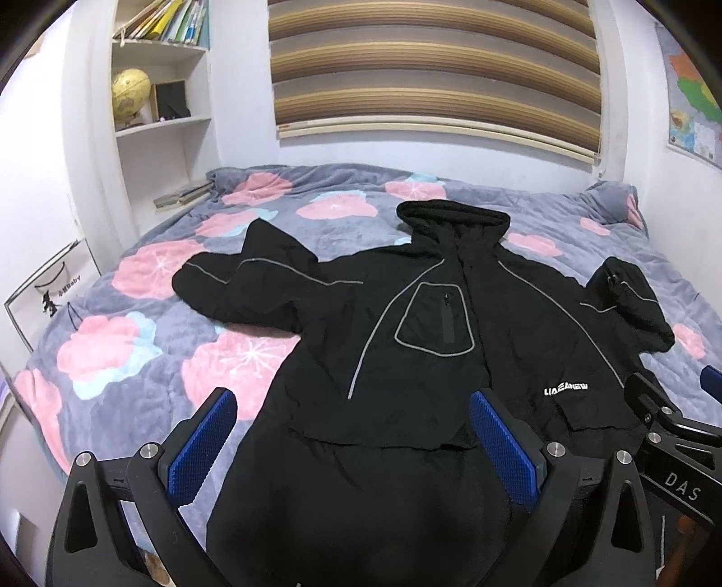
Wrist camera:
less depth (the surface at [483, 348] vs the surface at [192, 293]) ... the surface at [483, 348]
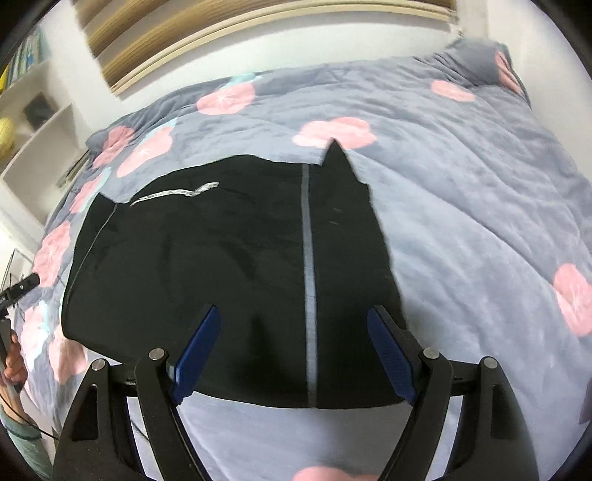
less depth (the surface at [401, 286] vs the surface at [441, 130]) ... the surface at [401, 286]
